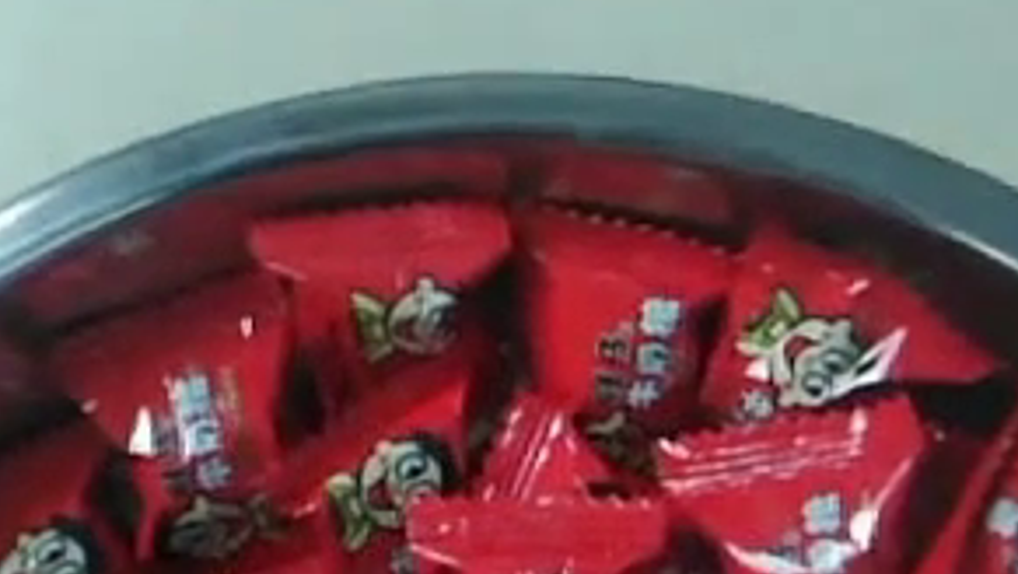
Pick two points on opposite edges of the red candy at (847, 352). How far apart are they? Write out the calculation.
Actual size ~ 2.6 cm
Opposite edges: (725, 317), (954, 384)
Size in pixels = sqrt((954 - 725)**2 + (384 - 317)**2) = 239 px
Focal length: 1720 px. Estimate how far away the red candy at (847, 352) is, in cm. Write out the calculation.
Depth = focal length * actual size / size in pixels = 1720 * 2.6 / 239 = 18.7 cm
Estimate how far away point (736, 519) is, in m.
0.195
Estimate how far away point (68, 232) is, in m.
0.193
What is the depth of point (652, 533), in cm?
19.7
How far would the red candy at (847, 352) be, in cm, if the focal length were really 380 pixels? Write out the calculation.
Depth = focal length * actual size / size in pixels = 380 * 2.6 / 239 = 4.1 cm
